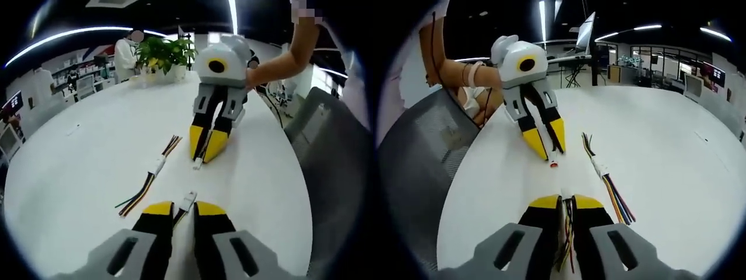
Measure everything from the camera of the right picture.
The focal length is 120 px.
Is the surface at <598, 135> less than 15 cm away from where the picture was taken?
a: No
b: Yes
a
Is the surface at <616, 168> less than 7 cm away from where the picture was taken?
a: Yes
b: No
b
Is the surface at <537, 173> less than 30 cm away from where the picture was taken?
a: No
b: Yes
b
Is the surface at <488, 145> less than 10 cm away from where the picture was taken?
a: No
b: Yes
a
